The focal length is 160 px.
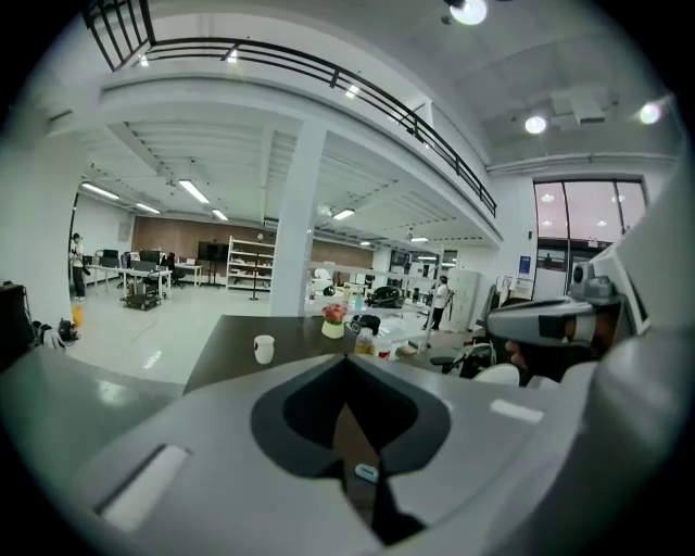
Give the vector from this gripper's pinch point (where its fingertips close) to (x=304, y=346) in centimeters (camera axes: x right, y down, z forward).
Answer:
(-19.7, 27.7, 62.6)

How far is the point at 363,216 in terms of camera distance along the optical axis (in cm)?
406.0

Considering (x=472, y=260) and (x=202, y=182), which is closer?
(x=202, y=182)

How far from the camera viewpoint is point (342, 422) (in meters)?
0.36

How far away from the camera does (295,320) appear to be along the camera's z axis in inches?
40.65

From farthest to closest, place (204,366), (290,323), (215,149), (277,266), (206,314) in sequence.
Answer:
(206,314)
(215,149)
(277,266)
(290,323)
(204,366)

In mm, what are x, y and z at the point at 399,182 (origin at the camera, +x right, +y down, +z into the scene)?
(808, -1405, 2161)

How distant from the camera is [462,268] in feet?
14.89

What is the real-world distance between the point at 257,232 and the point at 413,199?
4.96 m

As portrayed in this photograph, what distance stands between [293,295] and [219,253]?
546.2 cm

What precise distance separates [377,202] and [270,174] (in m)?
1.86

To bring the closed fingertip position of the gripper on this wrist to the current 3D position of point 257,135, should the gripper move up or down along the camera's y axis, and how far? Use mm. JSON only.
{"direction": "up", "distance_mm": 1687}

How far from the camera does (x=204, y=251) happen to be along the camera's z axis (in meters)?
4.62

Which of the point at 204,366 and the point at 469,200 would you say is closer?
the point at 204,366

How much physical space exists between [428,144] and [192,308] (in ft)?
17.83

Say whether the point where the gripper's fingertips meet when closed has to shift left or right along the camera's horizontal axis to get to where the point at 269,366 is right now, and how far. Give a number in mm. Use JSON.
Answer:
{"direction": "left", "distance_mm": 287}

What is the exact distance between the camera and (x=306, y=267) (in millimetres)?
1265

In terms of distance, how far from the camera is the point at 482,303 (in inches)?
150.67

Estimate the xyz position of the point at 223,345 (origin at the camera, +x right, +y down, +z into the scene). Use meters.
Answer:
(-0.522, 0.294, 0.583)

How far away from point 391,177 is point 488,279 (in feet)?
13.38

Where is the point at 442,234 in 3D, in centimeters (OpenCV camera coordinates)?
(291.9, -130.6, 437.0)

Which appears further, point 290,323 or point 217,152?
point 217,152

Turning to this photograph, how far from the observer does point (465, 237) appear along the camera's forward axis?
4.18 meters

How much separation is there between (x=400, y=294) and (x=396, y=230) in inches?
141.77

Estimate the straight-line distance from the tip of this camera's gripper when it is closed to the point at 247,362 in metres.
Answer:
0.63

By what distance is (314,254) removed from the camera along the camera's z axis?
5331 millimetres

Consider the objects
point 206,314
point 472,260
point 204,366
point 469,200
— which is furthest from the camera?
point 472,260
